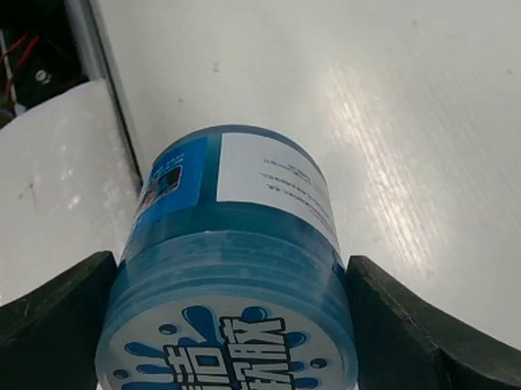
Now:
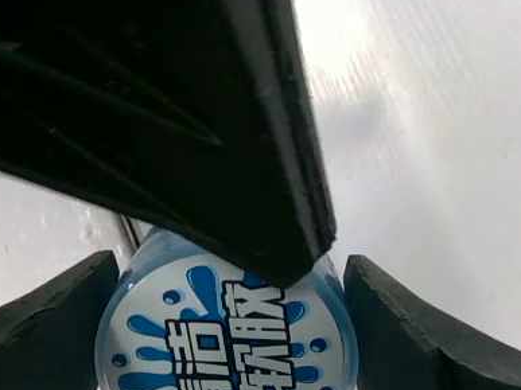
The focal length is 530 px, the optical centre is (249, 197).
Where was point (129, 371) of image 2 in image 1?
moved
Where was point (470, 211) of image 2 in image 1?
[489, 276]
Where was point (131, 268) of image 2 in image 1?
moved
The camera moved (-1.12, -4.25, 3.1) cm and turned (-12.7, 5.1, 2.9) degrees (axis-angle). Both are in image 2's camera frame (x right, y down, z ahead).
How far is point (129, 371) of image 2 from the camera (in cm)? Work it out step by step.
Same point in image 1: it moved, so can't triangulate
Depth ≈ 12.6 cm
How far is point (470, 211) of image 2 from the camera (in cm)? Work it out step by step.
Same point in image 1: (489, 276)
Lens distortion: small
Corrected for the turn = (489, 276) rotated by (12.7, -5.1, -2.9) degrees = (434, 147)
Shift in y = 147 - 211 = -64 px
Pixels from centre = 147 - 197 = -50 px
Depth = (focal length · move down - pixels from centre · move ahead) / shift = (530 · (-4.25) - (-50) · 3.1) / (-64) = (-2252.5 - (-155)) / (-64) = -2097.5 / (-64) = 32.8 cm
